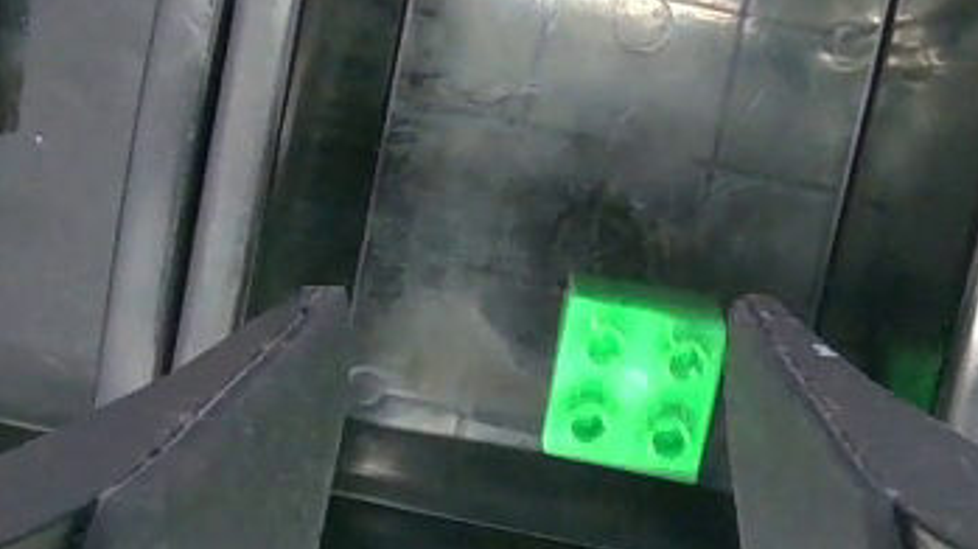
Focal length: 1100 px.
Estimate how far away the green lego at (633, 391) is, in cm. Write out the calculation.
Actual span ≈ 3.4 cm
Edge pixels: (620, 467), (651, 293)
Span in pixels = √((651 - 620)² + (467 - 293)²) = 177 px
Distance = focal length × actual span / span in pixels = 1100 × 3.4 / 177 = 21.1 cm
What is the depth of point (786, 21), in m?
0.224
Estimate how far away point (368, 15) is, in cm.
19.2
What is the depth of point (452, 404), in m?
0.234
